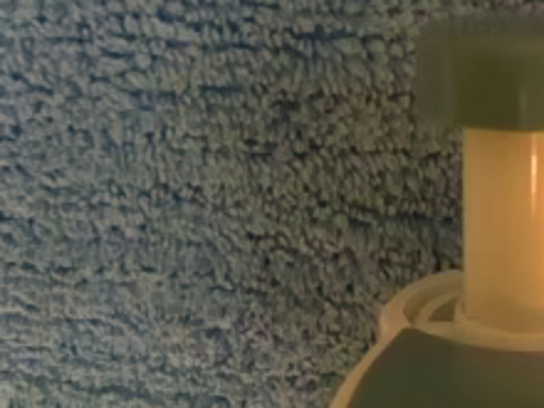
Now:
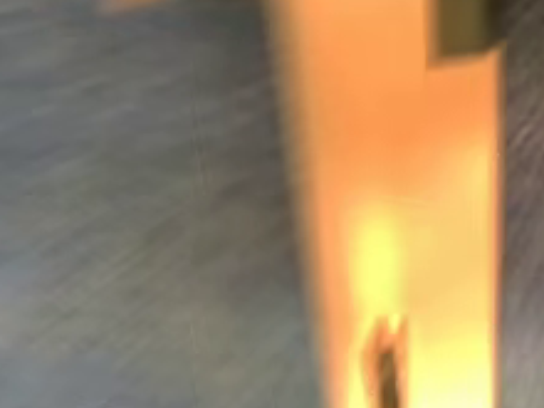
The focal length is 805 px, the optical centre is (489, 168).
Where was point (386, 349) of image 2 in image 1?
out of view
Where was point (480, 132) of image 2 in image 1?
out of view
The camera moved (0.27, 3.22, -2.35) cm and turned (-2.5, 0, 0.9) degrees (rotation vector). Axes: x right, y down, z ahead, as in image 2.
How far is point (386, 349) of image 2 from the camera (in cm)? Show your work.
In image 1: out of view, so can't triangulate
Depth by eye ≈ 13.5 cm
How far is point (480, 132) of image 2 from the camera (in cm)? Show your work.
In image 1: out of view, so can't triangulate
Depth by eye ≈ 12.5 cm
